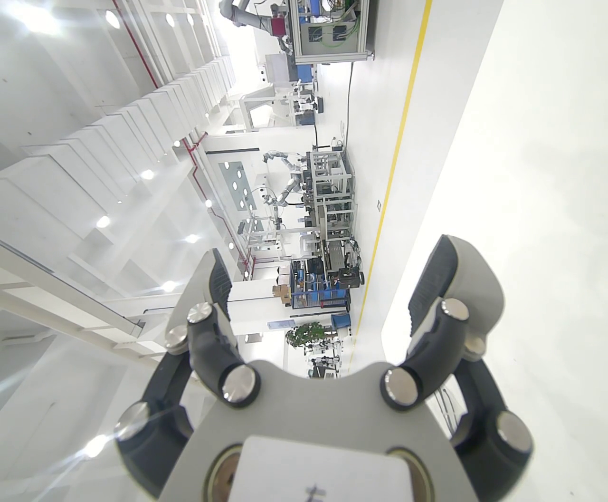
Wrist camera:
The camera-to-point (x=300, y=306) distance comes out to 18.7 feet.
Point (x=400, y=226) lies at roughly 8.0 feet from the camera.
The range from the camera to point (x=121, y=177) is 8.9 feet.
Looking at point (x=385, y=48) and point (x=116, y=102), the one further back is point (x=116, y=102).
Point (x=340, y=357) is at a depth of 19.4 feet.
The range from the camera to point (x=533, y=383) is 0.7 feet.
